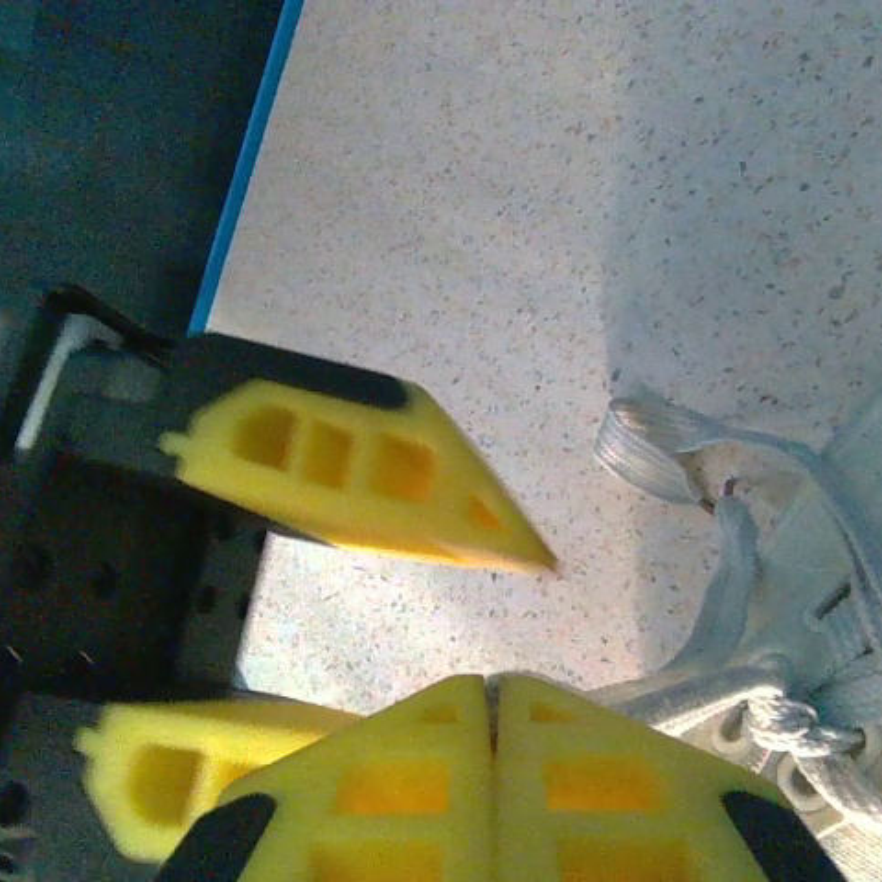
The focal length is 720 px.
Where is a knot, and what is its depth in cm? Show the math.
Pixel: (783, 724)
Edges: (795, 756), (809, 706)
Size in pixels = √((809 − 795)² + (756 − 706)²) = 52 px
Physical size ≈ 1.0 cm
Distance = focal length × physical size ÷ size in pixels = 720 × 1.0 ÷ 52 = 13.8 cm
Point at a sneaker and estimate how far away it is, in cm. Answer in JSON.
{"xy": [873, 660], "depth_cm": 14.4}
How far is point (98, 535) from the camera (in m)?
0.126
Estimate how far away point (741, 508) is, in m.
0.239
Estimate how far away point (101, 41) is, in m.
0.506
